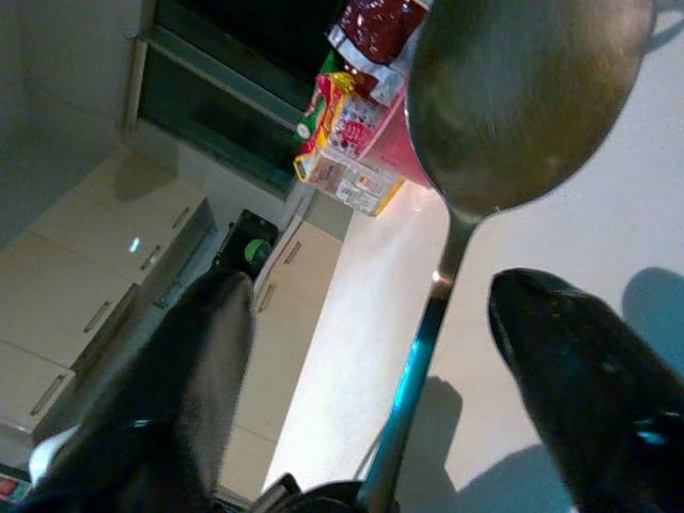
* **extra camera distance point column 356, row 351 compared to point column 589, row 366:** 33.5 centimetres.
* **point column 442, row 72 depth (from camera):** 9.9 centimetres.
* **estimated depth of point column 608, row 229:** 18.4 centimetres.
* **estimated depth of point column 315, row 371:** 49.6 centimetres.
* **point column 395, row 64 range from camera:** 46.1 centimetres.
